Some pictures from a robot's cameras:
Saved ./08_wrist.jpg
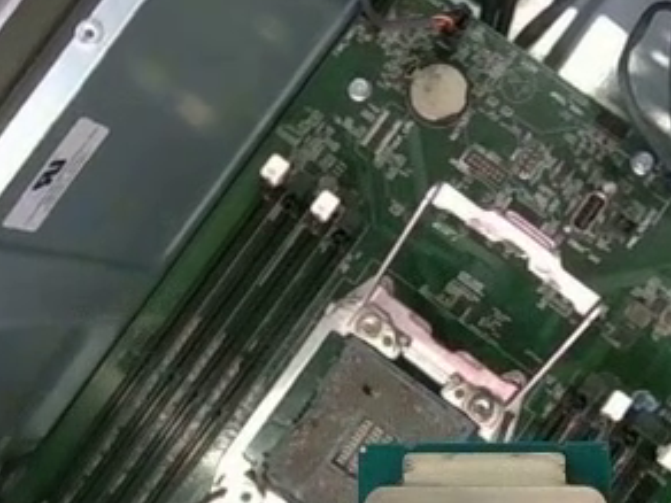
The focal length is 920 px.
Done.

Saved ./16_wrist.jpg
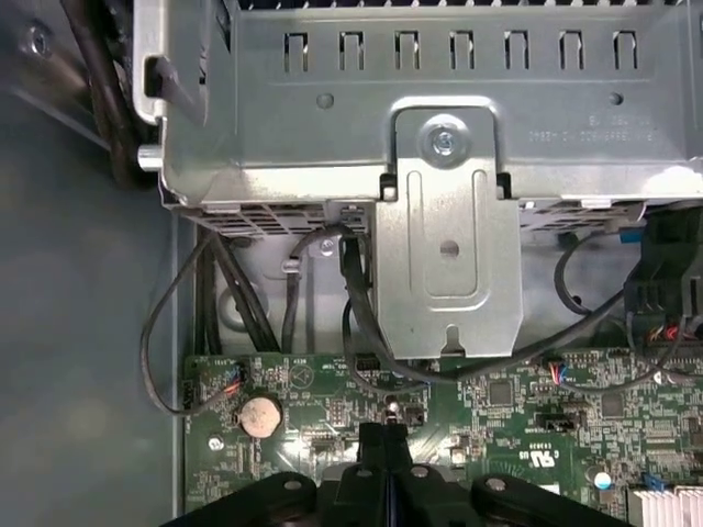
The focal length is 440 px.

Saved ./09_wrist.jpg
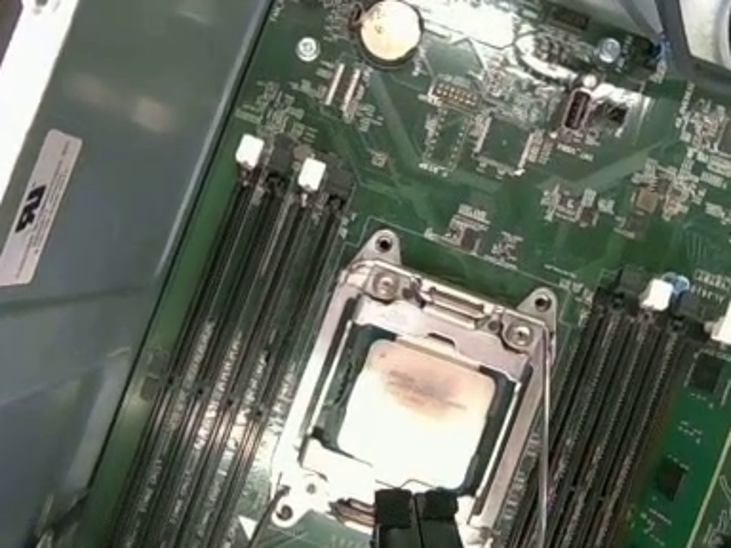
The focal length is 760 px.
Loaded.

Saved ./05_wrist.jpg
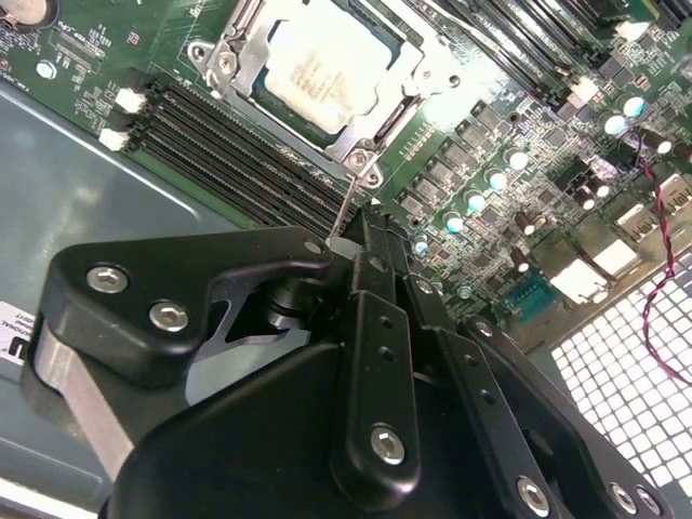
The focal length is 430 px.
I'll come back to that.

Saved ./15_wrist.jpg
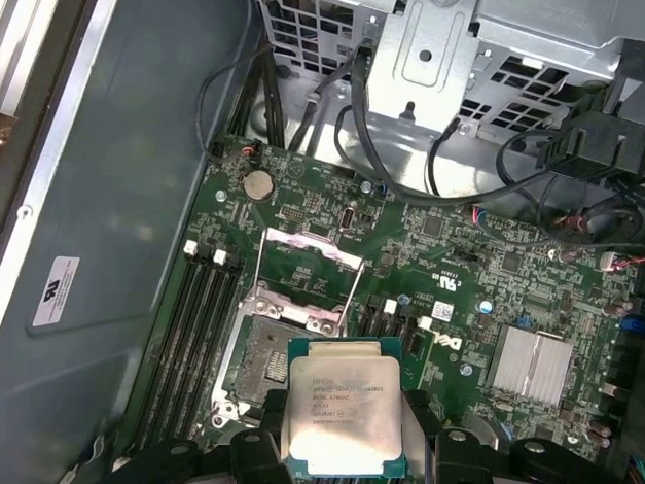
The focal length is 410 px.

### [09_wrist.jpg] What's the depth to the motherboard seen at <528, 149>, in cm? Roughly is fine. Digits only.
25

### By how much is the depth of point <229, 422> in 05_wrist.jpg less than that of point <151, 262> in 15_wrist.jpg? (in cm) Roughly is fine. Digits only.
19

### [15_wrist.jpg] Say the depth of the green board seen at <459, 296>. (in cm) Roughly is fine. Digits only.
28

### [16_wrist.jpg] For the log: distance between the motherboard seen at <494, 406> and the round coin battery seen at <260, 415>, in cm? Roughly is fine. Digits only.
12

